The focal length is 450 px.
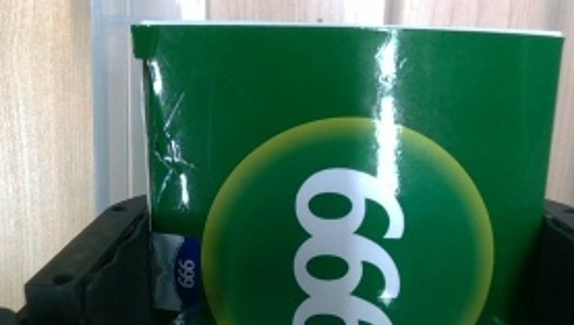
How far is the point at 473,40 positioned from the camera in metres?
0.079

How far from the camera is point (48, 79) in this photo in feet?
0.631

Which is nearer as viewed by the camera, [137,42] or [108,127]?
[137,42]

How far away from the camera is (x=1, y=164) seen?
0.195m

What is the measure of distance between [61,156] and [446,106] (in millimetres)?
170

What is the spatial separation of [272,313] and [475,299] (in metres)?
0.039

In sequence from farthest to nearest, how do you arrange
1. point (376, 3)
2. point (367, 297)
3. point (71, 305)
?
point (376, 3)
point (367, 297)
point (71, 305)

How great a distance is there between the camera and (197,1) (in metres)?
0.189

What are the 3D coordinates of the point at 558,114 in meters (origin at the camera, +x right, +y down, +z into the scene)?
(0.118, -0.021, 0.194)

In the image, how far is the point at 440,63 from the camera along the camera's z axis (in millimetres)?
79

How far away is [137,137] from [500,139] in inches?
6.01

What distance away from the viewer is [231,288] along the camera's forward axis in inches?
3.34

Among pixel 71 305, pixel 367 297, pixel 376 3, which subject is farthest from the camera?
pixel 376 3

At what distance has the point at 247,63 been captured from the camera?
0.266 feet

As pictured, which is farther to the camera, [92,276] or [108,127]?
[108,127]

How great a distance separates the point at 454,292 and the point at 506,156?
0.089 feet

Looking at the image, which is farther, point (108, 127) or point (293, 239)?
point (108, 127)

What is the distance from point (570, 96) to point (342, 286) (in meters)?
0.165

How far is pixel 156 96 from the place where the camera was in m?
0.083

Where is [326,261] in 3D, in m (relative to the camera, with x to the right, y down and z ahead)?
(0.007, 0.019, 0.083)

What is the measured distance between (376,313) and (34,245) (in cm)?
17.3

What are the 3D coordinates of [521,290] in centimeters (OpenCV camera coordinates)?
(4.6, 2.5, 8.5)

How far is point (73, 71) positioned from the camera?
0.630 ft
